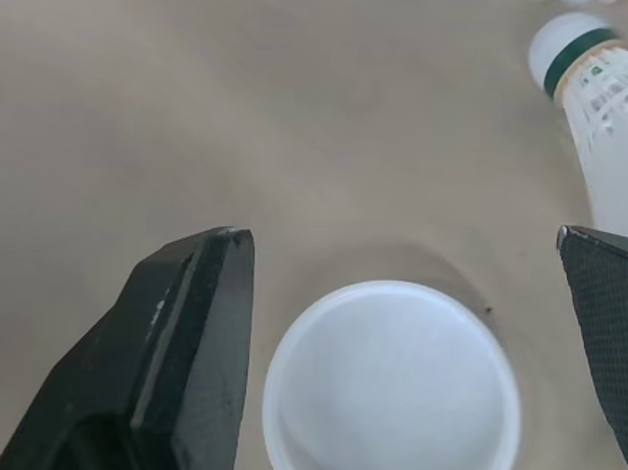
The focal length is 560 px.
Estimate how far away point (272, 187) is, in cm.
18.6
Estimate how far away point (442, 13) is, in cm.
20.3
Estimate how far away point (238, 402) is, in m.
0.082
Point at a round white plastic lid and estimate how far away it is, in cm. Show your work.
Location: (393, 403)
Edges: (264, 405), (519, 405)
Span in the image = 519 − 264 = 255 px
Real span ≈ 7.1 cm
Distance = focal length × real span / span in the image = 560 × 7.1 / 255 = 15.6 cm
